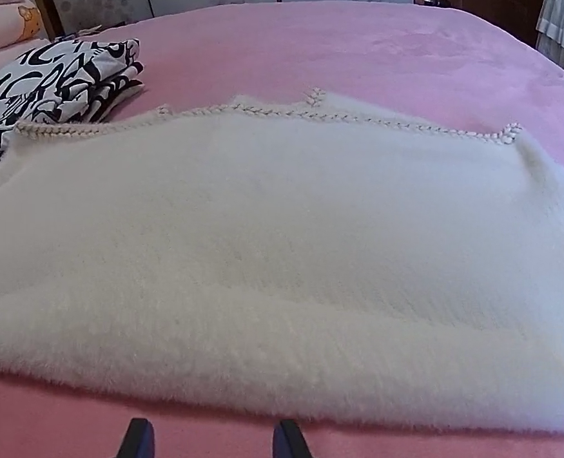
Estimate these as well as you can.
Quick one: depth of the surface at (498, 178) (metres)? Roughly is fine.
0.29 m.
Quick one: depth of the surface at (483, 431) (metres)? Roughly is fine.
0.15 m.
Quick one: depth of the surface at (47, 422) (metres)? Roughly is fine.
0.15 m.
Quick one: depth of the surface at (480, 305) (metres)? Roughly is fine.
0.20 m.
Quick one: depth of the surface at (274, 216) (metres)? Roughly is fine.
0.25 m.
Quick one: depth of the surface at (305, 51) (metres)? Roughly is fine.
0.64 m.
